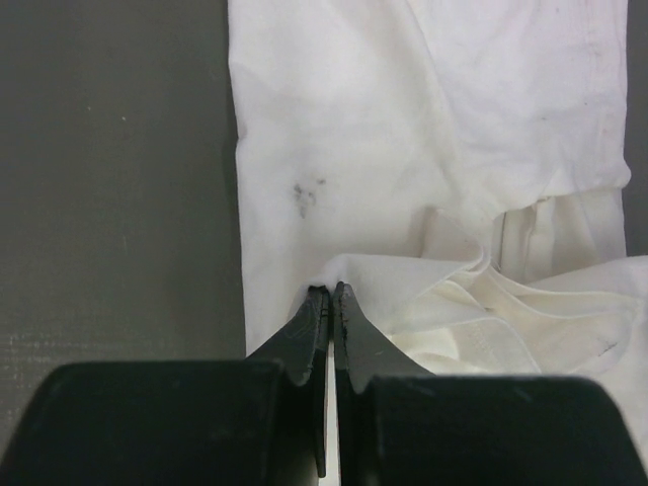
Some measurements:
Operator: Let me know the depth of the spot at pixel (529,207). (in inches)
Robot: It's roughly 8.6 in from the lens.
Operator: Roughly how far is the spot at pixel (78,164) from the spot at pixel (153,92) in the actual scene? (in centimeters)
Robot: Close to 4.7 cm.
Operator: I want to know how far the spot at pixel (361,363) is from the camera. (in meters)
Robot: Roughly 0.076 m.
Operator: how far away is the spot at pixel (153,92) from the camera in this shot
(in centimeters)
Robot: Looks like 18.4 cm.
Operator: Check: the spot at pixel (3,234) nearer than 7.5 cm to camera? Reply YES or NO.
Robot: NO
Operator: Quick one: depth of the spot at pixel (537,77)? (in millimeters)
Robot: Roughly 230 mm from the viewpoint.
